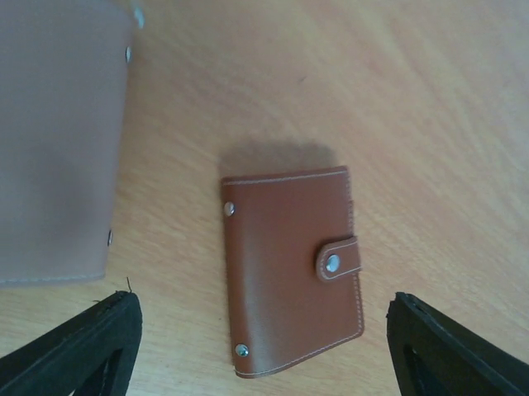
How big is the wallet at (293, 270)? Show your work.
Physical size ≈ 10.2 cm
Opposite edges: (286, 173), (300, 361)
Size in the image = √((300 - 286)² + (361 - 173)²) = 189 px
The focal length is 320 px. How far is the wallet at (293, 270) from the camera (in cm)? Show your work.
Distance = focal length × physical size / size in the image = 320 × 10.2 / 189 = 17.3 cm
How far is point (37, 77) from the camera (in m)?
0.109
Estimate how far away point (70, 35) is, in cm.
11.4
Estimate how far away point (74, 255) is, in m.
0.117
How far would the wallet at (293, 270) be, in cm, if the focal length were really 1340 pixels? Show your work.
Distance = focal length × physical size / size in the image = 1340 × 10.2 / 189 = 72.3 cm
